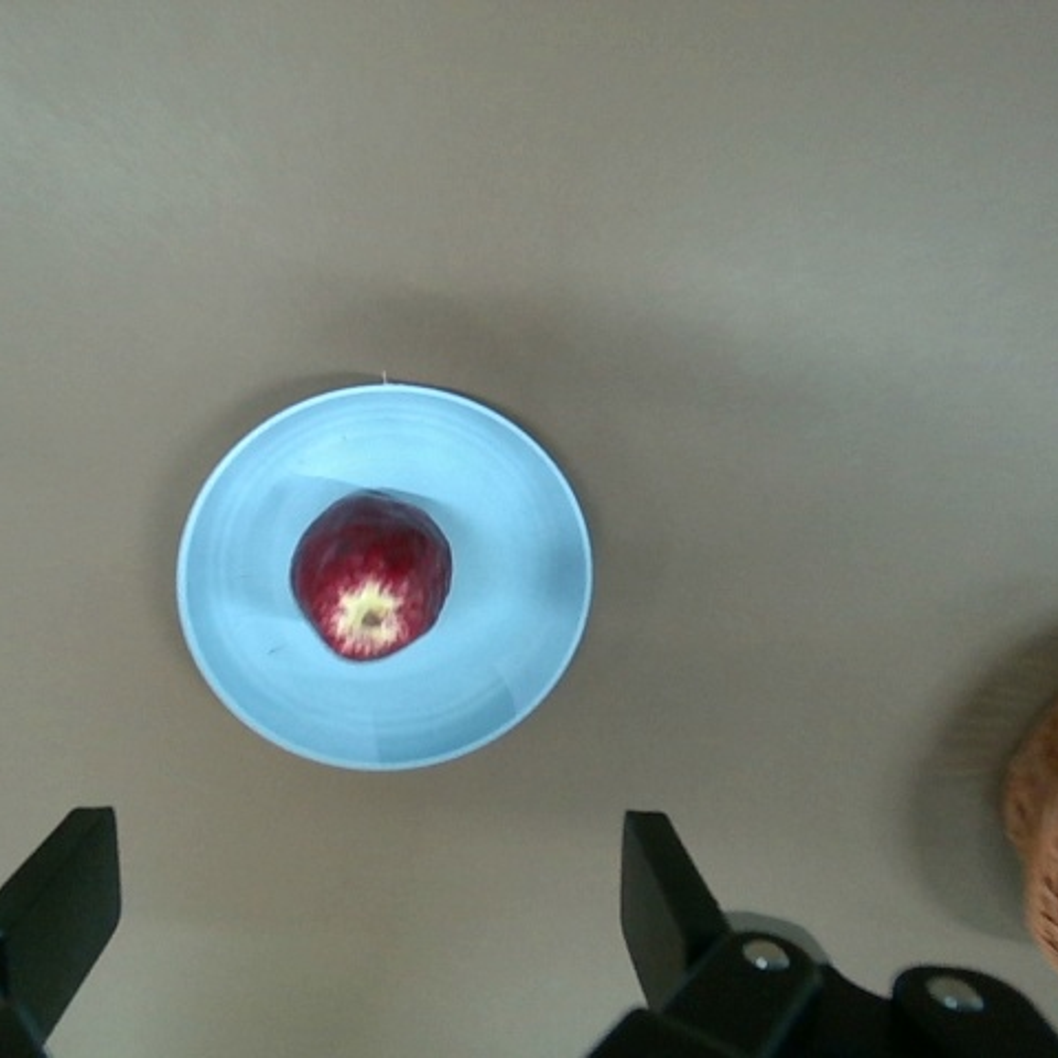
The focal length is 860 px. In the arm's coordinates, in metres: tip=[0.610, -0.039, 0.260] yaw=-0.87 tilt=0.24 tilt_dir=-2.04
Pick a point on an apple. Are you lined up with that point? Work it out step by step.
Apple: pixel (373, 571)
Going straight down, the gripper lands at: (351, 555)
Offset right in the picture ≈ 0.008 m
Offset up in the picture ≈ -0.005 m
Picture right, in the arm's axes = (cos(yaw), sin(yaw)) = (cos(-0.87), sin(-0.87)) = (0.645, -0.764)
Picture up, in the arm's axes = (-sin(yaw), cos(yaw)) = (0.764, 0.645)
Move = offset right × picture right + offset up × picture up = 0.008 × (0.645, -0.764) + (-0.005) × (0.764, 0.645) = (0.001, -0.009) m
Goal = tip + move = (0.610, -0.039) + (0.001, -0.009) = (0.611, -0.048) m
Distance to move = √(0.001² + (-0.009)²) = 0.009 m
Lined up (within 0.02 m)? 0.009 < 0.02, so yes
